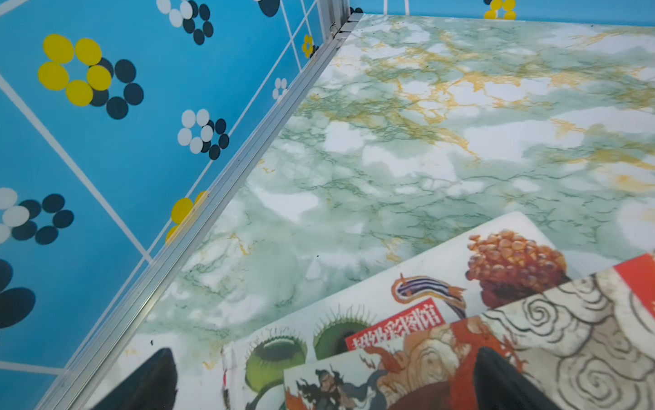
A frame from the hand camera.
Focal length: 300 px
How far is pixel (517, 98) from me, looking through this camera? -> The distance between the lens and pixel (517, 98) is 29.1 centimeters.
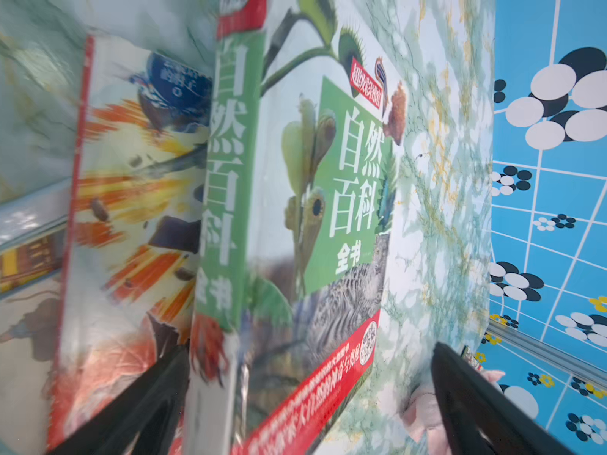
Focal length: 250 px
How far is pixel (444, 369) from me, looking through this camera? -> The distance between the lens and pixel (444, 369) is 8.9 centimeters.
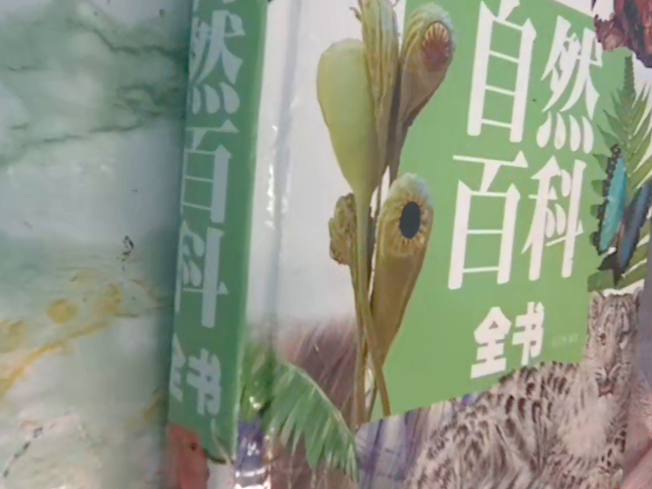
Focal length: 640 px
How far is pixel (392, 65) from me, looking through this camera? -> The distance between the lens and pixel (392, 65) is 14.0 centimeters.
